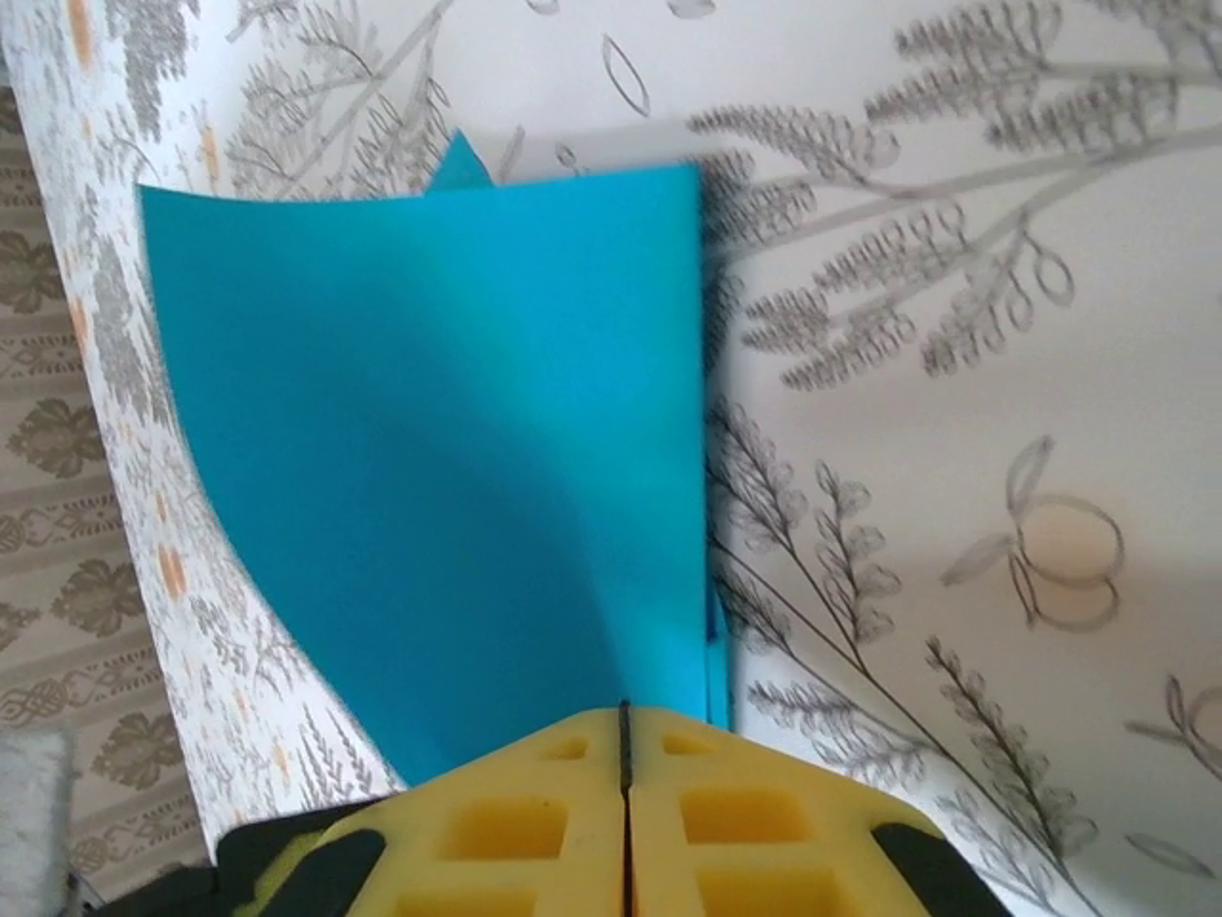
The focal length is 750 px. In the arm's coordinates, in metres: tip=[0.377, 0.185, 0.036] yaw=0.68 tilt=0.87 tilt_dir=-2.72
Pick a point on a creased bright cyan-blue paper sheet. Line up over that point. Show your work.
Creased bright cyan-blue paper sheet: at (440, 400)
Where the gripper would land: (748, 674)
Error right in the image ≈ -0.056 m
Error up in the image ≈ 0.036 m
Image right, in the arm's axes = (cos(yaw), sin(yaw)) = (cos(0.68), sin(0.68)) = (0.778, 0.629)
Image up, in the arm's axes = (-sin(yaw), cos(yaw)) = (-0.629, 0.778)
Move = error right * image right + error up * image up = -0.056 * (0.778, 0.629) + 0.036 * (-0.629, 0.778) = (-0.066, -0.007) m
Target = tip + move = (0.377, 0.185) + (-0.066, -0.007) = (0.311, 0.178) m
Distance to move = sqrt((-0.066)^2 + (-0.007)^2) = 0.066 m
Already lined up (within 0.02 m)? 0.066 >= 0.02, so no
